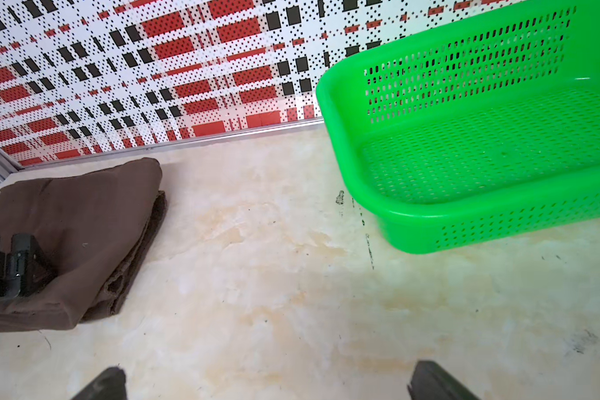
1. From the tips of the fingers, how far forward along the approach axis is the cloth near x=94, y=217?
32.7 cm.
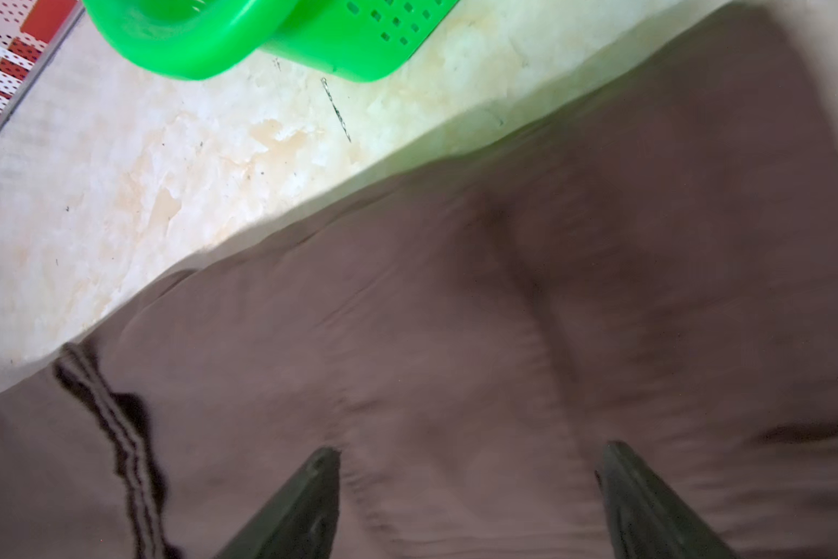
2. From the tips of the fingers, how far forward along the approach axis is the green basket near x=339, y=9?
9.9 cm.
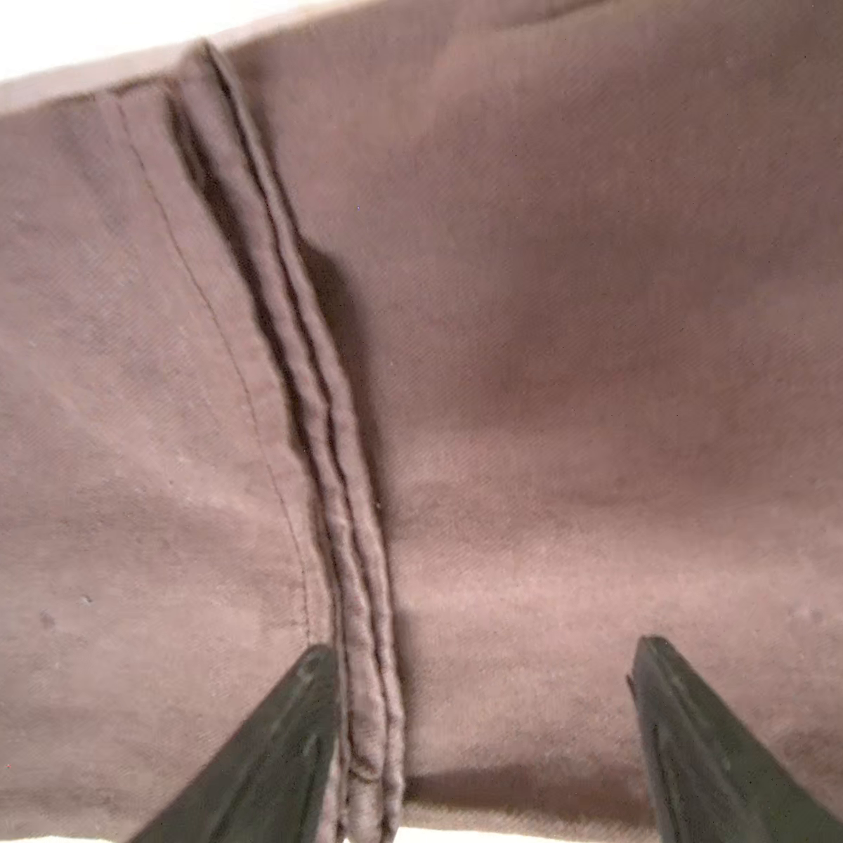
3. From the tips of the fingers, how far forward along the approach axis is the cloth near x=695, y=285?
6.1 cm.
